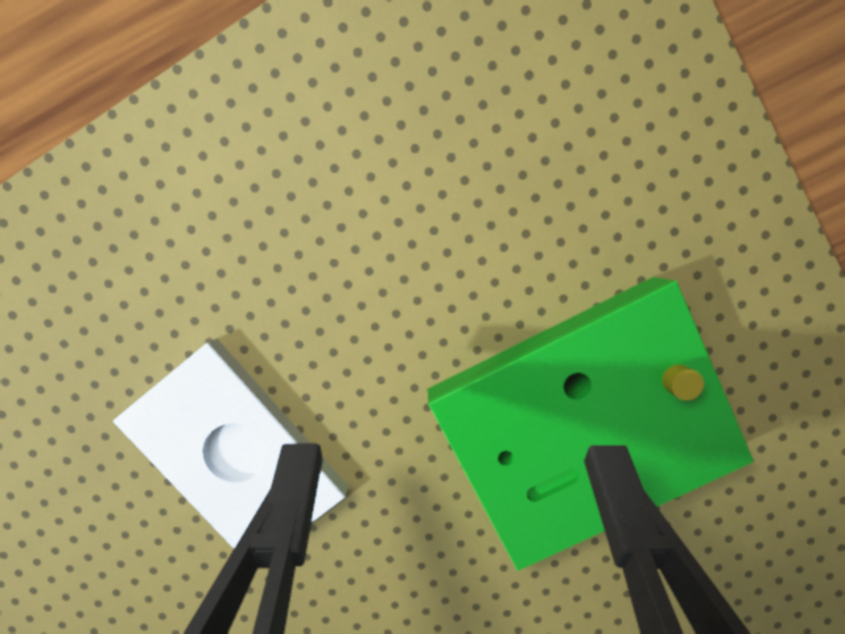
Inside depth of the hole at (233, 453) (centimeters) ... 0.4 cm
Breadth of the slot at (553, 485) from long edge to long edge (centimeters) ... 0.6 cm
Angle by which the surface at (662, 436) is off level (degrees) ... 0°
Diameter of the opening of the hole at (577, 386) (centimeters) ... 0.9 cm
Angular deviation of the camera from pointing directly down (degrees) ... 9°
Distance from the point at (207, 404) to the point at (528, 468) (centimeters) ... 11.0 cm
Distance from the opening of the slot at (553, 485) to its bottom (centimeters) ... 0.3 cm
